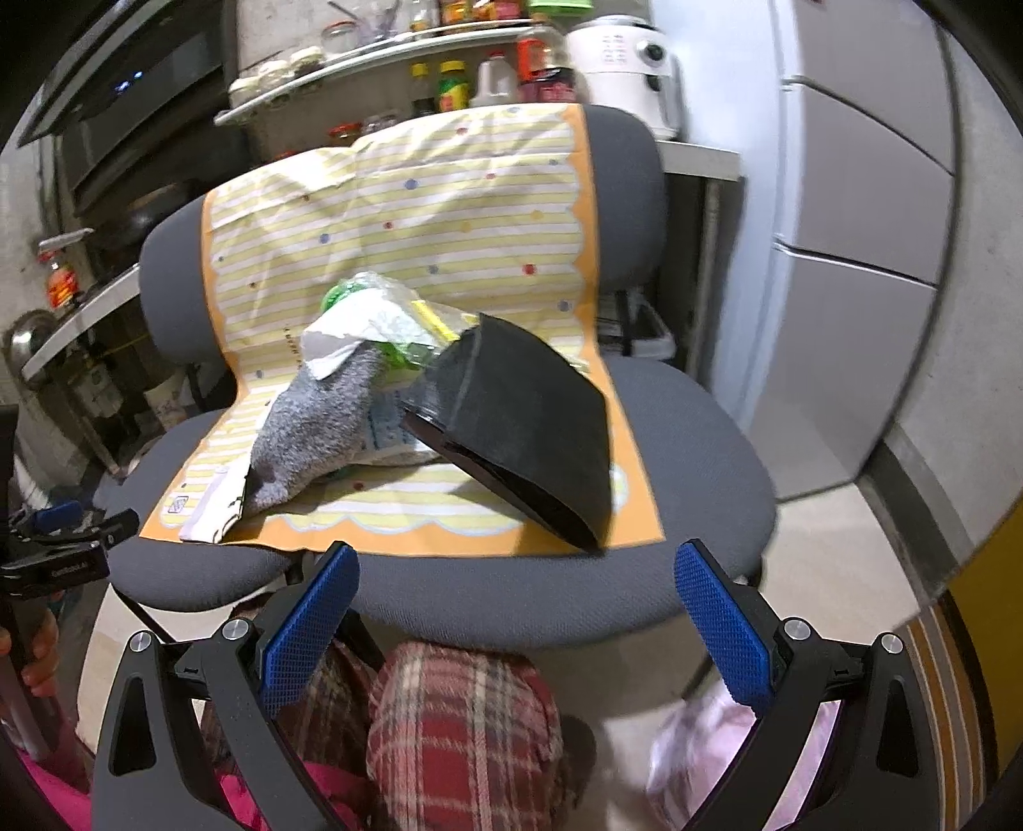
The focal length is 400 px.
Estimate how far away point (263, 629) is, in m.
0.07
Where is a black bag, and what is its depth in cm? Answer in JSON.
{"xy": [499, 402], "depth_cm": 25.4}
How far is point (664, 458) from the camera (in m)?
0.35
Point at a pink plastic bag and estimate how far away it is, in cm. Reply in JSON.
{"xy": [694, 748], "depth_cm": 28.7}
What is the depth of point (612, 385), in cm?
45.3
